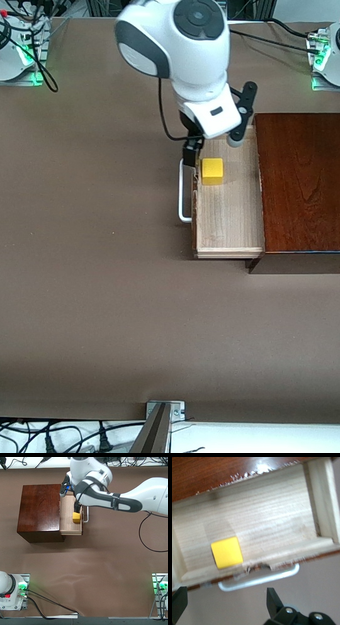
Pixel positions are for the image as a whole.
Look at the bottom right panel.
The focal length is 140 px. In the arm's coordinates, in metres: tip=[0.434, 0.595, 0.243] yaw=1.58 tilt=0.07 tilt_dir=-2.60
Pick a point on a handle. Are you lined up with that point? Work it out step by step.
Handle: at (259, 577)
Spot straight below the gripper: (232, 572)
Gap right in the picture: about 0.055 m
Gap up in the picture: about -0.025 m
Picture right, in the arm's axes = (cos(yaw), sin(yaw)) = (cos(1.58), sin(1.58)) = (-0.009, 1.000)
Picture up, in the arm's axes = (-sin(yaw), cos(yaw)) = (-1.000, -0.009)
Move = gap right * picture right + gap up * picture up = 0.055 * (-0.009, 1.000) + (-0.025) * (-1.000, -0.009) = (0.025, 0.055) m
Goal = tip + move = (0.434, 0.595) + (0.025, 0.055) = (0.459, 0.650) m
Distance to move = sqrt(0.025^2 + 0.055^2) = 0.060 m
Lined up (within 0.02 m)? 0.060 >= 0.02, so no
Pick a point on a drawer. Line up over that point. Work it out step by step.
Drawer: at (271, 524)
Spot straight below the gripper: (232, 572)
Gap right in the picture: about 0.081 m
Gap up in the picture: about 0.089 m
Picture right, in the arm's axes = (cos(yaw), sin(yaw)) = (cos(1.58), sin(1.58)) = (-0.009, 1.000)
Picture up, in the arm's axes = (-sin(yaw), cos(yaw)) = (-1.000, -0.009)
Move = gap right * picture right + gap up * picture up = 0.081 * (-0.009, 1.000) + 0.089 * (-1.000, -0.009) = (-0.090, 0.080) m
Goal = tip + move = (0.434, 0.595) + (-0.090, 0.080) = (0.344, 0.675) m
Distance to move = sqrt((-0.090)^2 + 0.080^2) = 0.120 m
Lined up already (within 0.02 m)? 0.120 >= 0.02, so no
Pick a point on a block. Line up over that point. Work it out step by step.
Block: at (226, 552)
Spot straight below the gripper: (232, 572)
Gap right in the picture: about -0.010 m
Gap up in the picture: about 0.035 m
Picture right, in the arm's axes = (cos(yaw), sin(yaw)) = (cos(1.58), sin(1.58)) = (-0.009, 1.000)
Picture up, in the arm's axes = (-sin(yaw), cos(yaw)) = (-1.000, -0.009)
Move = gap right * picture right + gap up * picture up = -0.010 * (-0.009, 1.000) + 0.035 * (-1.000, -0.009) = (-0.035, -0.010) m
Goal = tip + move = (0.434, 0.595) + (-0.035, -0.010) = (0.399, 0.585) m
Distance to move = sqrt((-0.035)^2 + (-0.010)^2) = 0.036 m
Lined up already (within 0.02 m)? 0.036 >= 0.02, so no
